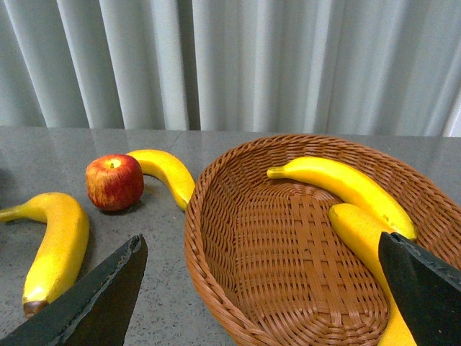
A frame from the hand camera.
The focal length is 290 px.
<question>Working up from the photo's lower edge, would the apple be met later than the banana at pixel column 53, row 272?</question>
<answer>yes</answer>
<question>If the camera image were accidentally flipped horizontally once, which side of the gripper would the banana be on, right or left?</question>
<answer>right</answer>
